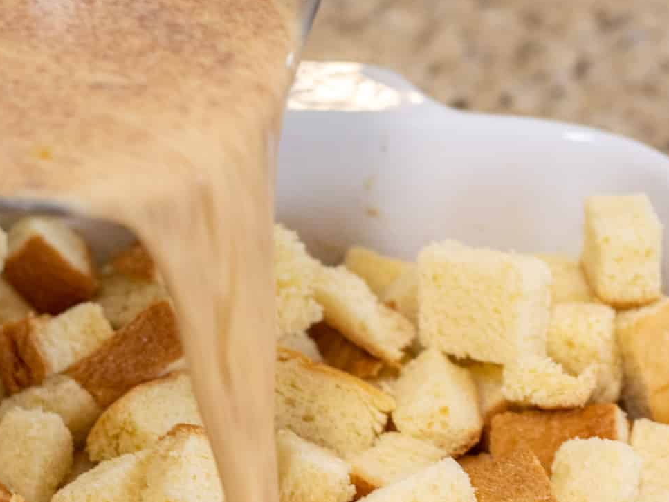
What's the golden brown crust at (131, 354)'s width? That'd be about 12 millimeters.
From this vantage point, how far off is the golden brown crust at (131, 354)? Somewhere near 403 millimeters.
